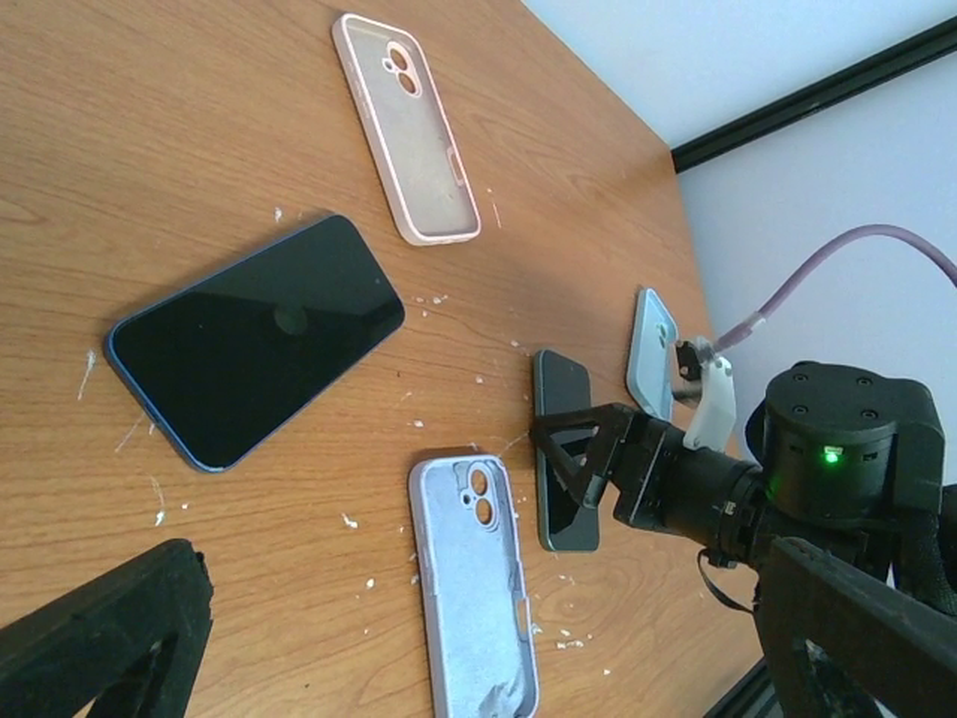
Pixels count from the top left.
With columns numbered from the left edge, is the column shift that would bring the phone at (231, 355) to the centre positive or negative? Answer in JSON.
Answer: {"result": "positive"}
If the phone were slid right in the camera's view with the gripper held still, would the two get closer? Answer in JSON.
Answer: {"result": "yes"}
